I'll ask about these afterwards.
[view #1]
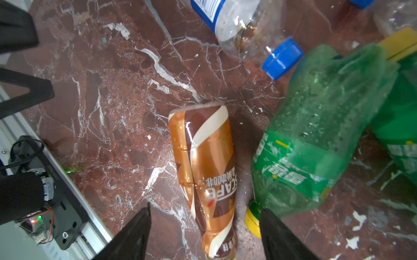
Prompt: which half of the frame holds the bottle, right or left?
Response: right

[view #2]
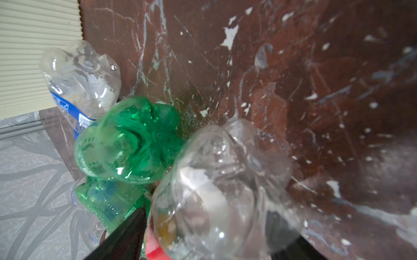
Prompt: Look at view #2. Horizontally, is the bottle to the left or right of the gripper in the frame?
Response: left

